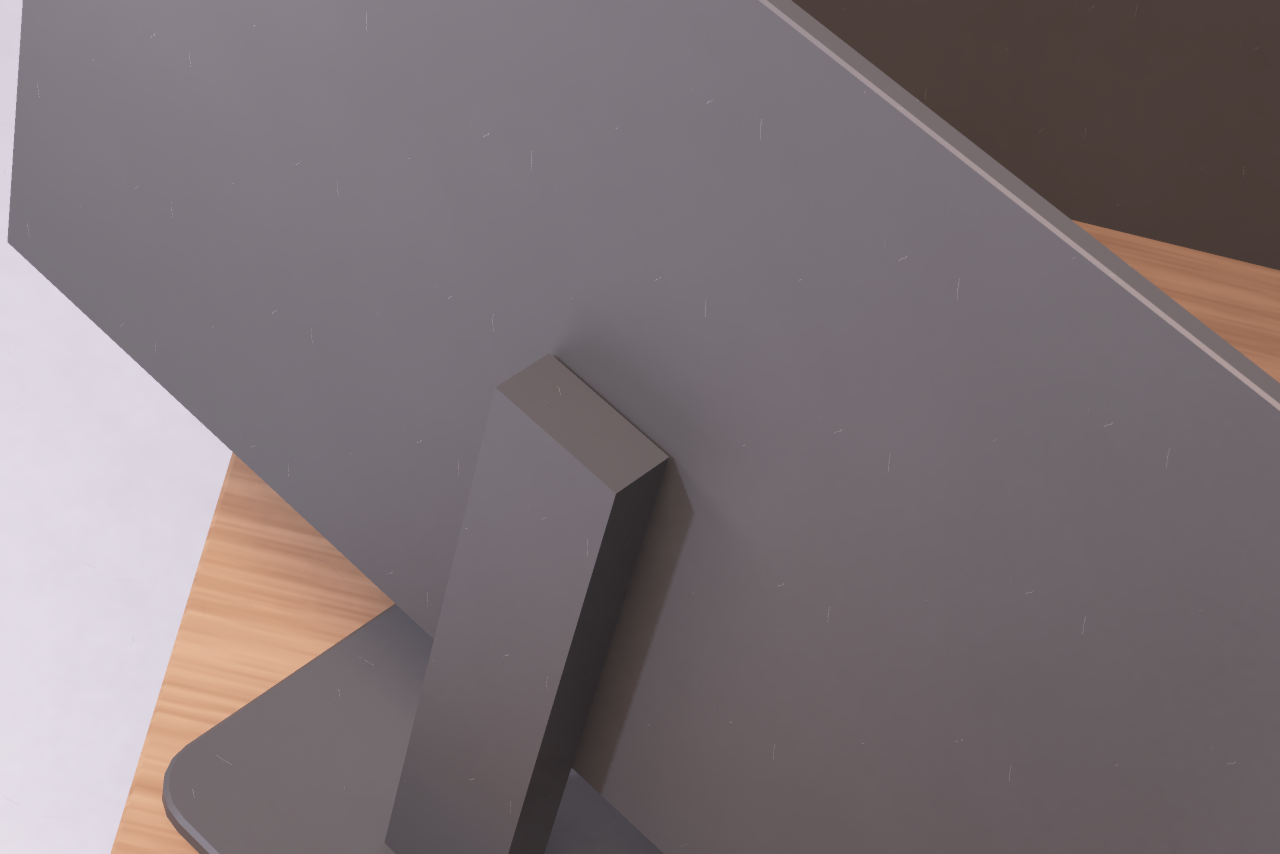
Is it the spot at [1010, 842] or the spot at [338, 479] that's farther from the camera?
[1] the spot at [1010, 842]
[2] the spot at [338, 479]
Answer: [2] the spot at [338, 479]
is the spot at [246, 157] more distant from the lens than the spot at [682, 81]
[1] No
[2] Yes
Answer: [2] Yes
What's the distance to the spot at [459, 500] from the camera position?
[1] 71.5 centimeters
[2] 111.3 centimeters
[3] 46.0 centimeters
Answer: [2] 111.3 centimeters
